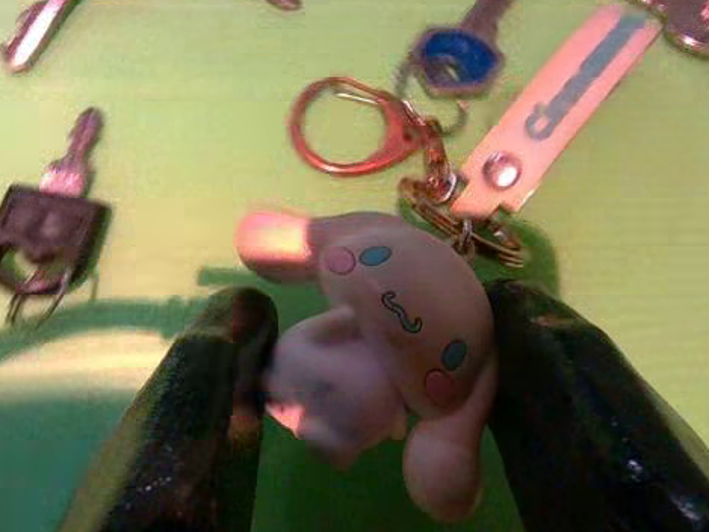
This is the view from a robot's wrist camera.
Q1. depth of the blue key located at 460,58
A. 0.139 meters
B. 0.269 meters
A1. A. 0.139 meters

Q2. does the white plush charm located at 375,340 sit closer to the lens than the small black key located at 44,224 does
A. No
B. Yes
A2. B. Yes

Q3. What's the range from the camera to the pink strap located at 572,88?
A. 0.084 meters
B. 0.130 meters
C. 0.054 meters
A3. B. 0.130 meters

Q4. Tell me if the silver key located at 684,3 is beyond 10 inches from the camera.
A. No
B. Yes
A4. A. No

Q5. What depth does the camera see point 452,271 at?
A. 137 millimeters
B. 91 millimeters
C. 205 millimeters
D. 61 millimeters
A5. B. 91 millimeters

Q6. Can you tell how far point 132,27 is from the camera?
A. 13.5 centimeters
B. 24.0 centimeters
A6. A. 13.5 centimeters

